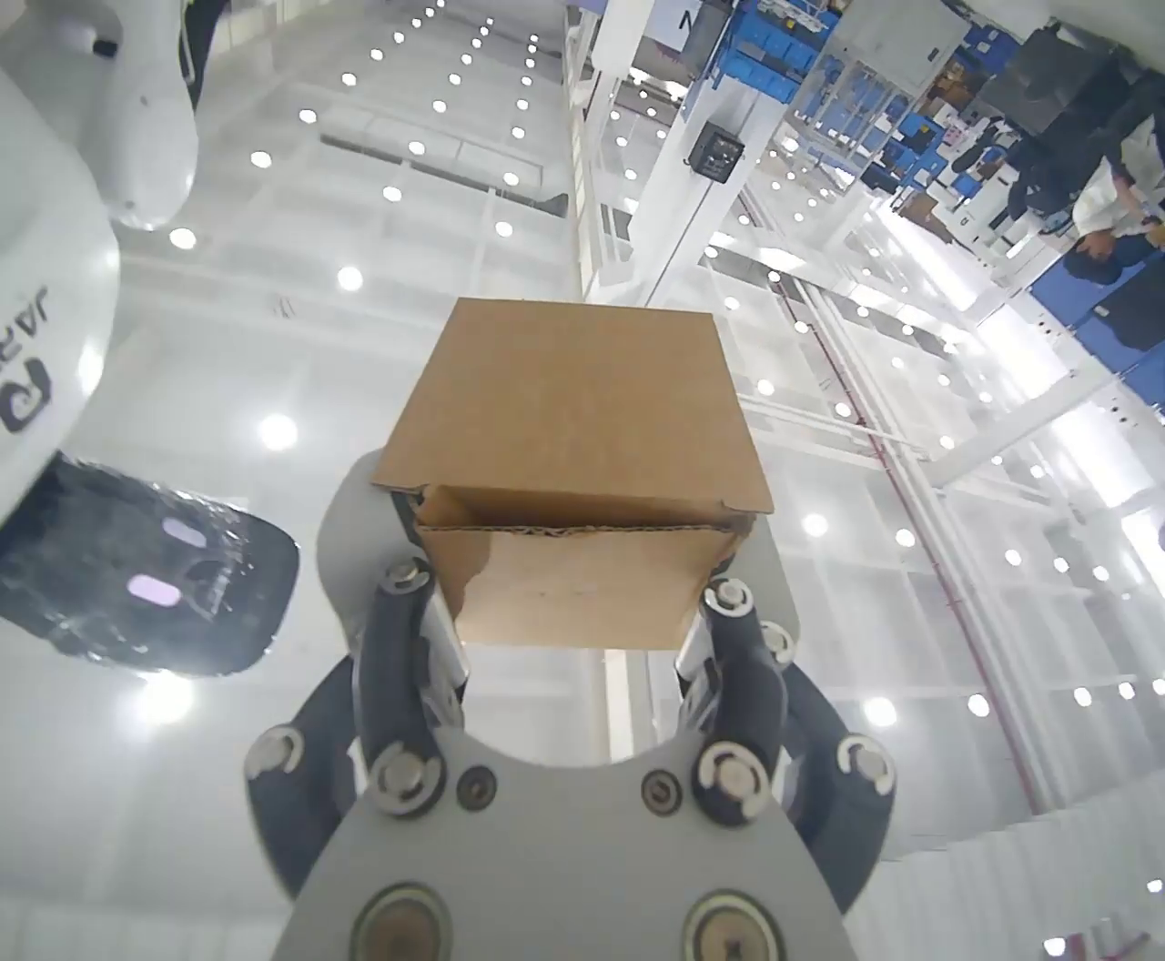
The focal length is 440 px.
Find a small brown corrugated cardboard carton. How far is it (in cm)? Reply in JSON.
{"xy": [576, 451], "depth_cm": 9.3}
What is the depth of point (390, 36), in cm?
817.2
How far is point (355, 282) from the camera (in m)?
6.463
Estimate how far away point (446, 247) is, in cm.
722.5
